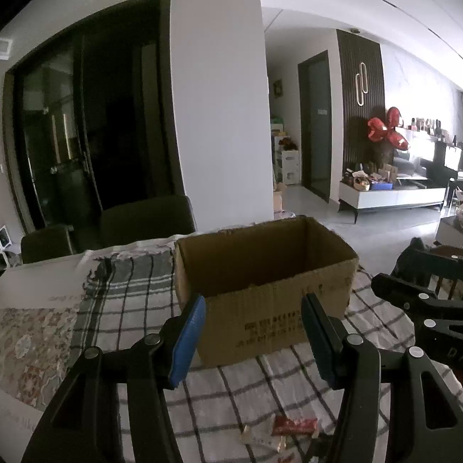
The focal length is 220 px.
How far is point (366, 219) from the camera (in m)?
2.333
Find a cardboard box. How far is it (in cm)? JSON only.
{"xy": [254, 274], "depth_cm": 39.7}
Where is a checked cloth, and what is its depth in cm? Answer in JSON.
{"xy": [130, 299], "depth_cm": 42.2}
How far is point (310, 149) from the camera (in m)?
3.121
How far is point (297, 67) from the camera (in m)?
2.571
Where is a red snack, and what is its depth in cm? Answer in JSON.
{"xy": [284, 426], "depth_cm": 19.1}
